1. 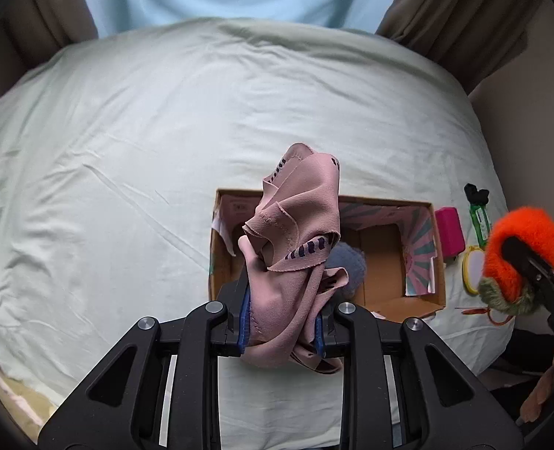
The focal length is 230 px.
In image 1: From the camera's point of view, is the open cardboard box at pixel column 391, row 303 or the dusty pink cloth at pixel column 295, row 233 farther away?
As for the dusty pink cloth at pixel column 295, row 233 and the open cardboard box at pixel column 391, row 303, the farther away is the open cardboard box.
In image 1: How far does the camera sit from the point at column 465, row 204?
From where the picture was taken, the point at column 465, row 204 is about 0.442 m away.
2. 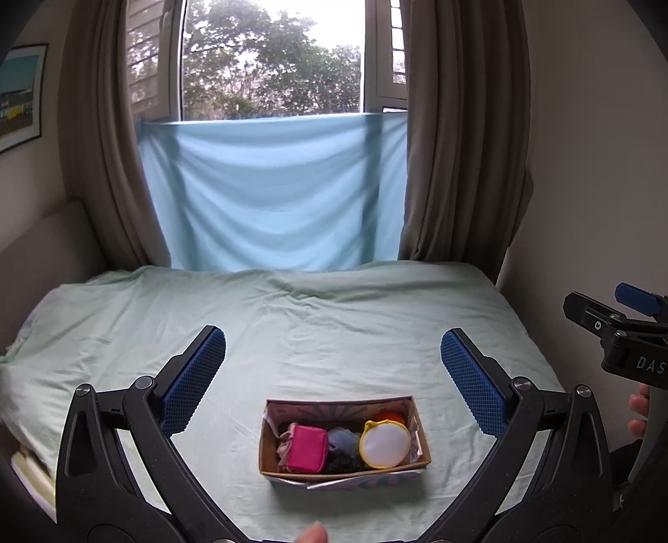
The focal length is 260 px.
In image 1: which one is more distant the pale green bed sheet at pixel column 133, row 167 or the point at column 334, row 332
Of the pale green bed sheet at pixel column 133, row 167 and the point at column 334, row 332, the more distant from the viewpoint is the pale green bed sheet at pixel column 133, row 167.
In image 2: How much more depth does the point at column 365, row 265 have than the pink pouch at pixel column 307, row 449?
Along the depth axis, the point at column 365, row 265 lies beyond the pink pouch at pixel column 307, row 449 by 0.750 m.
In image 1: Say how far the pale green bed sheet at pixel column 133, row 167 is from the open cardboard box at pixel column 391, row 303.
The real-world distance between the pale green bed sheet at pixel column 133, row 167 and the open cardboard box at pixel column 391, row 303 is approximately 0.537 m.
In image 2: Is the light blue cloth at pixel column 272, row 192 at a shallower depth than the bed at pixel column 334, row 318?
nope
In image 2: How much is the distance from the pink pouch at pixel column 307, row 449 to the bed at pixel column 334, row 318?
Straight-line distance, the pink pouch at pixel column 307, row 449 to the bed at pixel column 334, row 318: 0.496 m.
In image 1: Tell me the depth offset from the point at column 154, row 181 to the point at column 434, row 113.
The point at column 434, row 113 is farther from the camera than the point at column 154, row 181 by 0.164 m.
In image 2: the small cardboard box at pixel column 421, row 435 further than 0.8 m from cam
nope
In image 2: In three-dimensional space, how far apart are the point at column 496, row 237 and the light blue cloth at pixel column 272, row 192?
The 3D distance between the point at column 496, row 237 and the light blue cloth at pixel column 272, row 192 comes to 1.028 m.
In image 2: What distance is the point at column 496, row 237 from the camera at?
The point at column 496, row 237 is at a depth of 1.002 m.
